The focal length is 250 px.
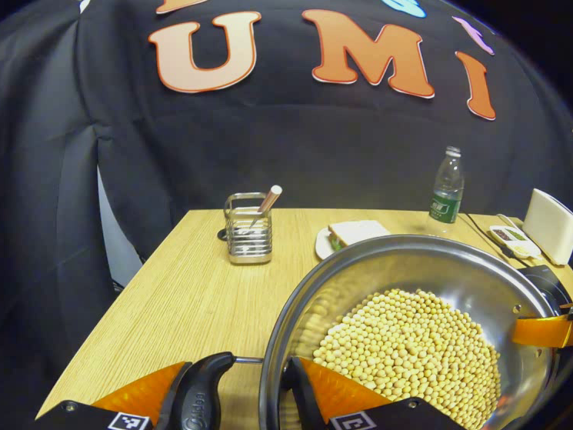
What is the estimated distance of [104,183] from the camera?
1.957 feet

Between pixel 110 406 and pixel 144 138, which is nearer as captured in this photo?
pixel 110 406

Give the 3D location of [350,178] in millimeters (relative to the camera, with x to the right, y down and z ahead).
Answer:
(181, -117, 672)

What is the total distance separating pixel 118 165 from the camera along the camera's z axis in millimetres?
600

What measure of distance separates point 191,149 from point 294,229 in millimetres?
388

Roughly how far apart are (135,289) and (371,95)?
71.6cm

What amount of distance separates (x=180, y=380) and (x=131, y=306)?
0.783ft

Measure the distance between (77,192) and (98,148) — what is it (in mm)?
172

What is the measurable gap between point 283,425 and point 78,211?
723 millimetres

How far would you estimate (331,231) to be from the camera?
433 millimetres

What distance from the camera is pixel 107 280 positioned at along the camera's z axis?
23.05 inches

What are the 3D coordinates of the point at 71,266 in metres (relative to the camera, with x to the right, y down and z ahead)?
(-0.570, 0.141, 0.457)

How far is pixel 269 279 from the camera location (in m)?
0.343

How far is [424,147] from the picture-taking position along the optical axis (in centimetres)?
61.5

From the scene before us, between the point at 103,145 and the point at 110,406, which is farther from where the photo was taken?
the point at 103,145

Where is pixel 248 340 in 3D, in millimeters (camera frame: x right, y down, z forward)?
(-36, 151, 229)

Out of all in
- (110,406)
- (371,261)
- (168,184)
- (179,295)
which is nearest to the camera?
(110,406)

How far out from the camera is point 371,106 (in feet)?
1.886

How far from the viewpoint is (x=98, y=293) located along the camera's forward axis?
1.768 feet

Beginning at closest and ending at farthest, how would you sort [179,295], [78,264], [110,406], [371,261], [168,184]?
[110,406] → [371,261] → [179,295] → [78,264] → [168,184]

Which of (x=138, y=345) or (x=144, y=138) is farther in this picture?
(x=144, y=138)

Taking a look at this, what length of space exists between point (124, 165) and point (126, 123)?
15.0cm

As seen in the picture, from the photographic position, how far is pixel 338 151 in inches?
25.07
